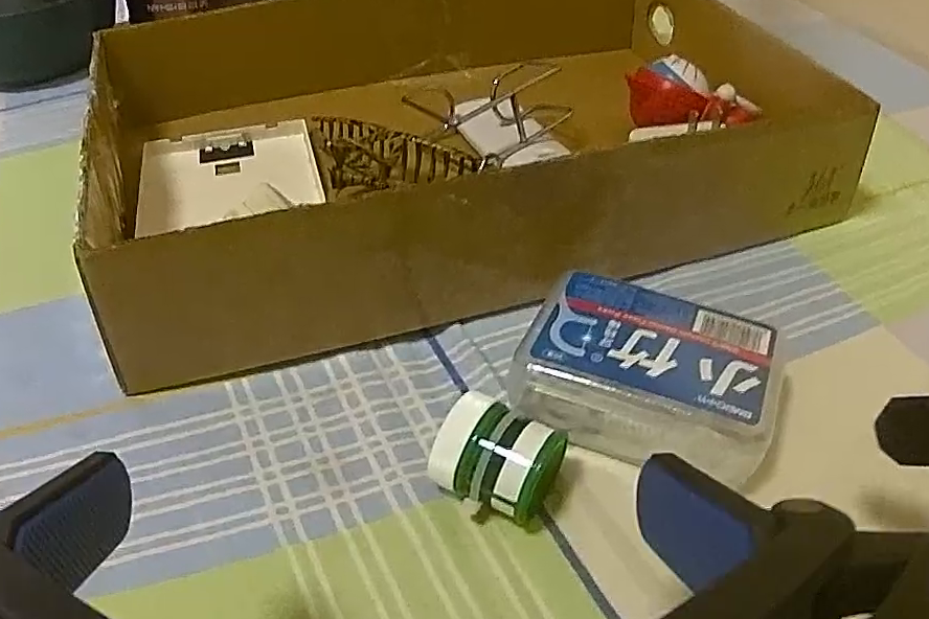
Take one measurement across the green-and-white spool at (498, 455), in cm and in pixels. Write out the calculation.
Physical span ~ 3.0 cm
Edge pixels: (473, 506), (519, 416)
Apparent span = sqrt((519 - 473)**2 + (506 - 416)**2) = 101 px
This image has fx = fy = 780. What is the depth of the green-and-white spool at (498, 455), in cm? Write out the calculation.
Depth = focal length * physical span / apparent span = 780 * 3.0 / 101 = 23.2 cm
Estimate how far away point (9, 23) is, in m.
0.446
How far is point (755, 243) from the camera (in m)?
0.321
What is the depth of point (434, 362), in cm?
28.2
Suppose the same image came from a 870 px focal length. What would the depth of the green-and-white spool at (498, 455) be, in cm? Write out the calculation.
Depth = focal length * physical span / apparent span = 870 * 3.0 / 101 = 25.8 cm
